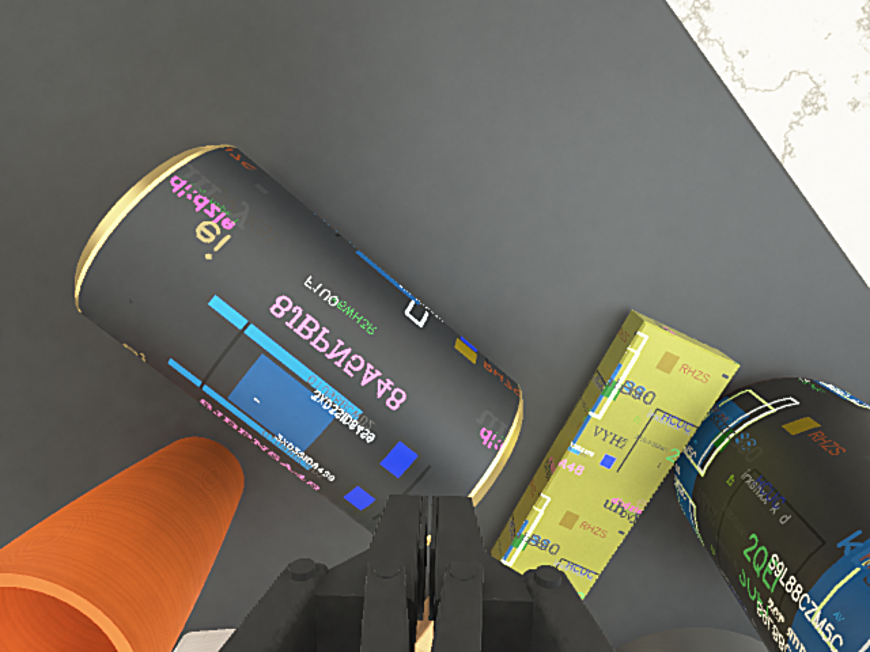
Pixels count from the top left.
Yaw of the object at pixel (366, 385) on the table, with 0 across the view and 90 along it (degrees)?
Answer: 40
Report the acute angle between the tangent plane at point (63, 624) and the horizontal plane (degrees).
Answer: 84
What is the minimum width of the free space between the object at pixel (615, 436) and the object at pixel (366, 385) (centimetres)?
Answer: 2.8
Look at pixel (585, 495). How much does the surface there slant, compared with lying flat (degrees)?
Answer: 0
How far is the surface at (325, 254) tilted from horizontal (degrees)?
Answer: 67
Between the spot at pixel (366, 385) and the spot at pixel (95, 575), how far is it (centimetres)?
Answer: 8.3
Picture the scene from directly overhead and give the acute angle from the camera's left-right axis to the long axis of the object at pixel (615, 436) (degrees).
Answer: 66
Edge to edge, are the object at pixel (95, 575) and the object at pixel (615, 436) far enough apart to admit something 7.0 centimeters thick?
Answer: Yes.
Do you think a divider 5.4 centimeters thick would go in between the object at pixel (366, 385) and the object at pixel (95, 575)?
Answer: No.
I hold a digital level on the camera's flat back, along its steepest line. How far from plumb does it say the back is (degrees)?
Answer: 74
